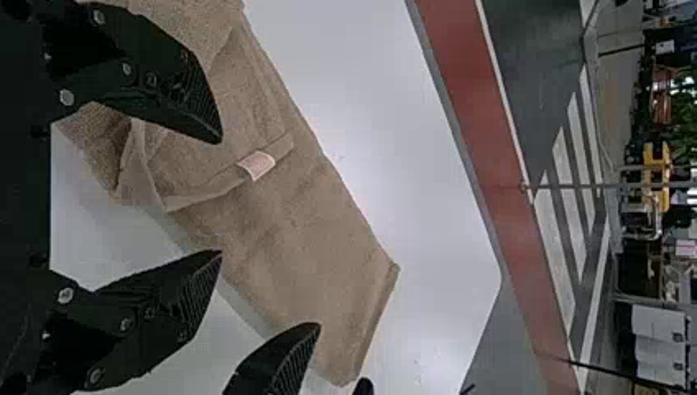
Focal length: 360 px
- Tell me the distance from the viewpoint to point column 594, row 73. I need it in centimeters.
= 585.2
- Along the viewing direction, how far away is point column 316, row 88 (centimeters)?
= 40.0
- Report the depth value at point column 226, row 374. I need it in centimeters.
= 32.2
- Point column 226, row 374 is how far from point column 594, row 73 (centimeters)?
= 727.8
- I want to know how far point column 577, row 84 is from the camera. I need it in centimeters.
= 509.7
